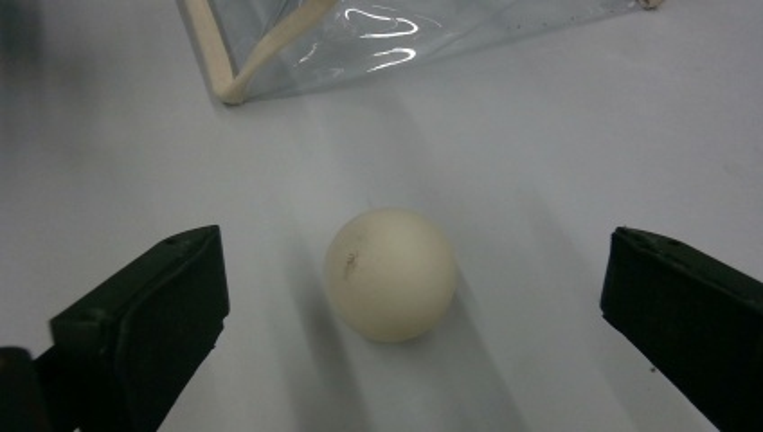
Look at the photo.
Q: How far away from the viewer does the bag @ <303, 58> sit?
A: I'd say 18.8 centimetres.
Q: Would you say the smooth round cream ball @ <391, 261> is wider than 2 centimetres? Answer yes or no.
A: yes
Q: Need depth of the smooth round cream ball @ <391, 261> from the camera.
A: Estimated at 10.0 centimetres.
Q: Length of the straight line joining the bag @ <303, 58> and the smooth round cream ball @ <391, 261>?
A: approx 13.1 centimetres
